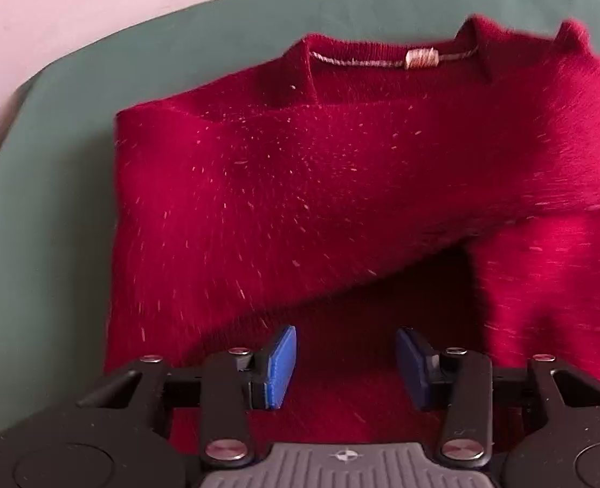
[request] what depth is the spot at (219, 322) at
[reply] 15.5 cm
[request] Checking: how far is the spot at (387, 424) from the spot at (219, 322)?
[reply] 7.5 cm
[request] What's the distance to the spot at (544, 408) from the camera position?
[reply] 6.3 cm
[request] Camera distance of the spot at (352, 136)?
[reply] 19.3 cm
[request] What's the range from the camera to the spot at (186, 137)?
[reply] 21.4 cm
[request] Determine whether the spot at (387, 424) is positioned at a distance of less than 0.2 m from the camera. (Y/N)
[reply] Y
